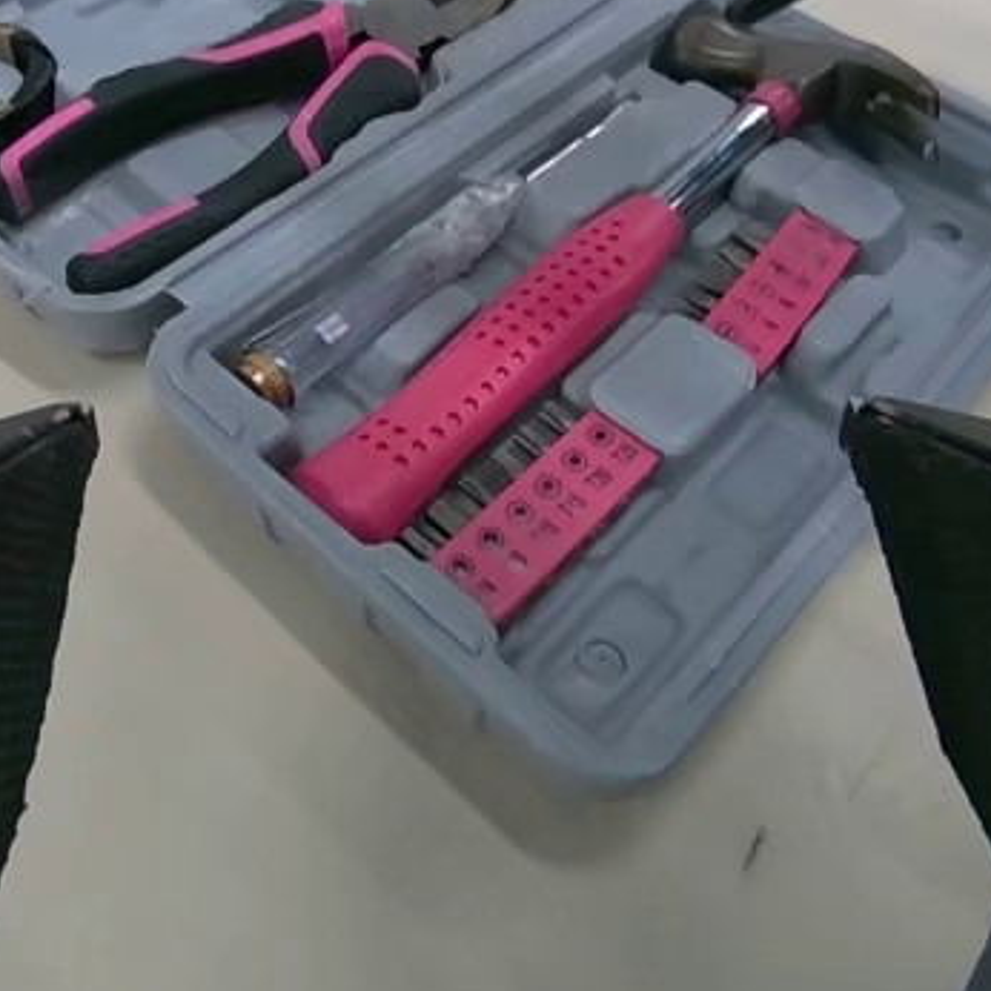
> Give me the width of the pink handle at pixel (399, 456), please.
I'd put it at 0.019 m.
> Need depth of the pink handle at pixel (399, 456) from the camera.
Close to 0.199 m.
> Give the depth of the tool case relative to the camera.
Approximately 0.184 m.
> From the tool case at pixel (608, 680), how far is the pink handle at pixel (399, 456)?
About 0.051 m, straight-line.
